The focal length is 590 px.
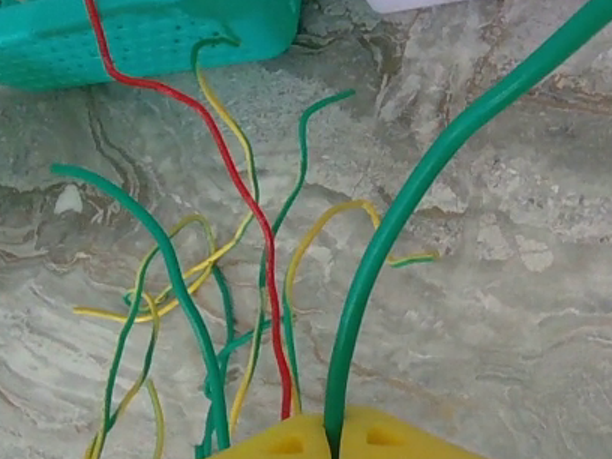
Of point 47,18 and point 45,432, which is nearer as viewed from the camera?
point 47,18

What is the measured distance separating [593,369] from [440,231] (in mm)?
78

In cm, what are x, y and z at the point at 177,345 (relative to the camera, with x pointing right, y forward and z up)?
(-6.2, 28.5, -5.6)

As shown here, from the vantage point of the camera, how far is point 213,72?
1.055 ft

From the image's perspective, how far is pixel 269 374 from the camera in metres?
0.261

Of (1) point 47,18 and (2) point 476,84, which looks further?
(2) point 476,84

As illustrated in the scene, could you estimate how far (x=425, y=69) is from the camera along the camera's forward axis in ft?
0.877

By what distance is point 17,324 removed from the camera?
334 millimetres

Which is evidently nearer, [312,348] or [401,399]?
[401,399]

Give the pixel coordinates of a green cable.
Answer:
(476, 116)

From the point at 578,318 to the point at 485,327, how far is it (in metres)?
0.034

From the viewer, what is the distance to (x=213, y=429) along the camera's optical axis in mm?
259

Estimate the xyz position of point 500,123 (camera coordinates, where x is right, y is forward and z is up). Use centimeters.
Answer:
(8.3, 24.6, 4.5)

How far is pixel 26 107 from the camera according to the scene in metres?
0.382

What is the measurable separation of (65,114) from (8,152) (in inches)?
1.93

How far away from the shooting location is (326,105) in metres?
0.285

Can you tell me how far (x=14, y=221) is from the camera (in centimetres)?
35.8

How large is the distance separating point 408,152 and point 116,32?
0.140m
